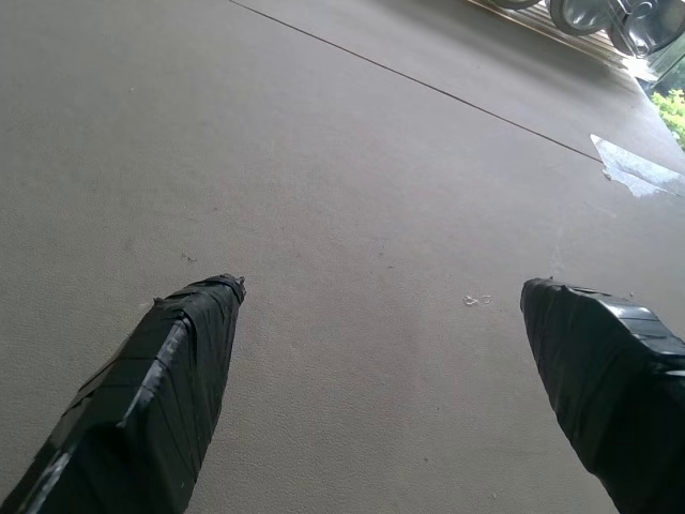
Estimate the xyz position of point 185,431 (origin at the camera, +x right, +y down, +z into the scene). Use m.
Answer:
(-0.025, 0.028, 0.069)

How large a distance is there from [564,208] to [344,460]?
0.648 ft

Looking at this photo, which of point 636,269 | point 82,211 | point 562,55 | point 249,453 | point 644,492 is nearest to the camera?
point 644,492

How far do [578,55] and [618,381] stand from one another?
19.17 inches

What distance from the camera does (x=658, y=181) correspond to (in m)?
0.316

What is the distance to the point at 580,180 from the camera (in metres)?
0.271

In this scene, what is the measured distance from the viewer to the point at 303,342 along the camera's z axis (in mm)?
134

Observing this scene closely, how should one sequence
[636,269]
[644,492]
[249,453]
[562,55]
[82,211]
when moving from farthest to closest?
[562,55] > [636,269] > [82,211] > [249,453] > [644,492]

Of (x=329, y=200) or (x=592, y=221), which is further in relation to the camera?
(x=592, y=221)

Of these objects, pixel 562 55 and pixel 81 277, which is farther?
pixel 562 55

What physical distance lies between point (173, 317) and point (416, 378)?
0.093 meters

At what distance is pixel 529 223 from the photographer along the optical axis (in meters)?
0.218

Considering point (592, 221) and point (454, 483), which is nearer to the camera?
point (454, 483)

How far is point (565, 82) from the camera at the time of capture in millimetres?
375

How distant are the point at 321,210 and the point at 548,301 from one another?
0.104 m

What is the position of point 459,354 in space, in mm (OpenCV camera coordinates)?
(44, 35, 150)

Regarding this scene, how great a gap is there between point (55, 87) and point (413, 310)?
6.45 inches

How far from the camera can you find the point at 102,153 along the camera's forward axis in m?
0.153

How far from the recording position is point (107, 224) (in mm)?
136

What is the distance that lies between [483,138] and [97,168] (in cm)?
20.9

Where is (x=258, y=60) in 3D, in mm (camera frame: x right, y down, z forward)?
(-41, -104, 222)

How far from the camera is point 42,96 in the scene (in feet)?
0.521

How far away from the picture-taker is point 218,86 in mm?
198
